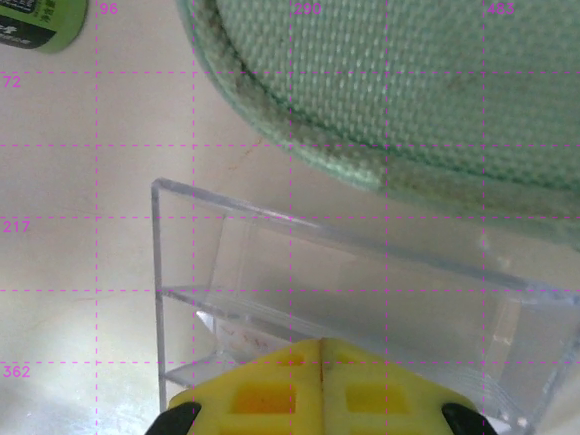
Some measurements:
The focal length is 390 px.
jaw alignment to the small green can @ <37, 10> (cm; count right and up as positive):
(-11, 8)
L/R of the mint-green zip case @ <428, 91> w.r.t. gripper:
right
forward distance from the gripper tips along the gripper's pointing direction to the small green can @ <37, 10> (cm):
10
